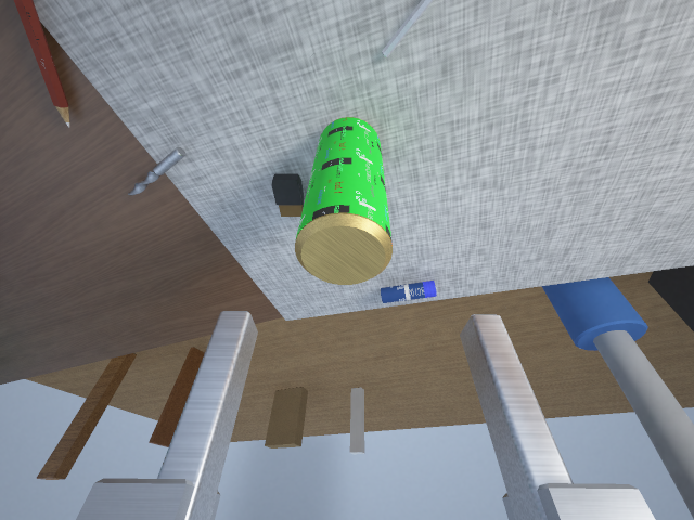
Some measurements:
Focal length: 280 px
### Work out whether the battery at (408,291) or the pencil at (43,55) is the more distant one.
The battery is the farther one.

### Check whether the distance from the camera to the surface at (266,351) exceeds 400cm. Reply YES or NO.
NO

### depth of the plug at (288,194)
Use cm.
Close to 26.4cm.

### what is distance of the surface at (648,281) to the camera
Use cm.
Its depth is about 159.8cm.

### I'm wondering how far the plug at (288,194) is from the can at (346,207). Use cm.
Just about 14.2cm.

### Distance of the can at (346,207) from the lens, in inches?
I'd estimate 5.4in.

